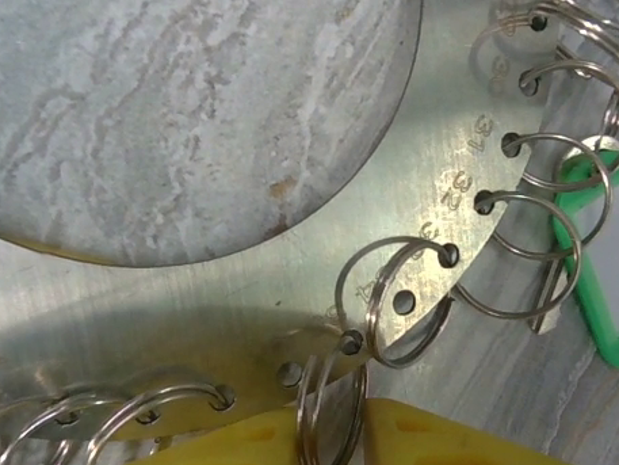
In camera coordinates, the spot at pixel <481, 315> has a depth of 0.099 meters.
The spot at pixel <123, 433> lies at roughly 0.084 meters from the camera.
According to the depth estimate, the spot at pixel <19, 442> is 0.080 meters from the camera.
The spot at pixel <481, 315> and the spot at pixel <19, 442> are 0.080 meters apart.
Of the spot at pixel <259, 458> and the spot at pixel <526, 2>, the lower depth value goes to the spot at pixel <259, 458>.
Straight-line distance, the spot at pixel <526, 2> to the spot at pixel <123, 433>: 0.101 meters.
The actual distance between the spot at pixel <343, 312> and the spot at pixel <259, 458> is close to 0.028 meters.
